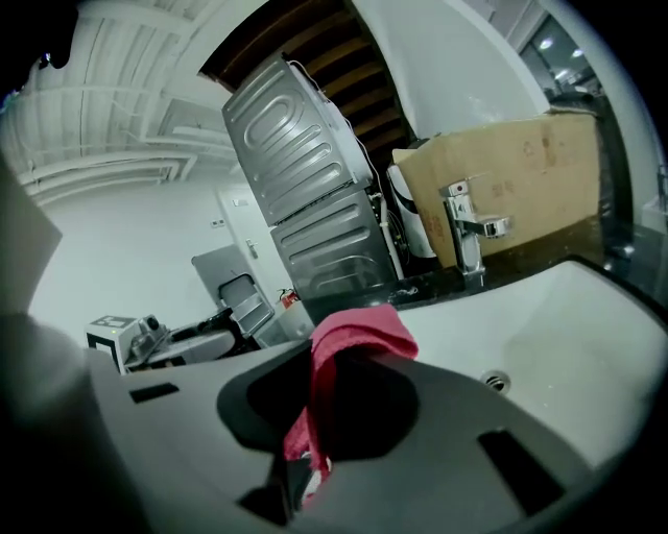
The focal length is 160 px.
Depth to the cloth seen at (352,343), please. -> 3.2 in
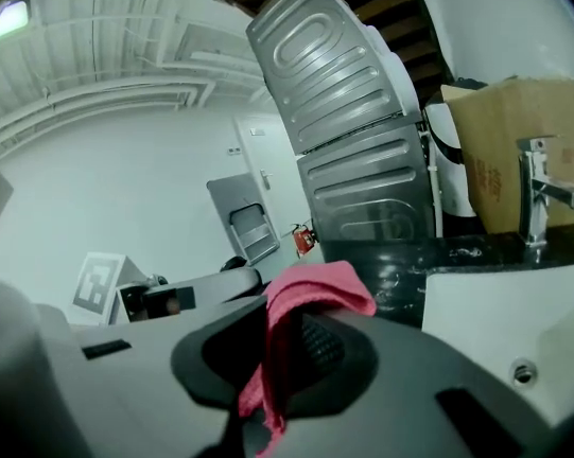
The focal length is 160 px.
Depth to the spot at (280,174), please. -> 102.4 in
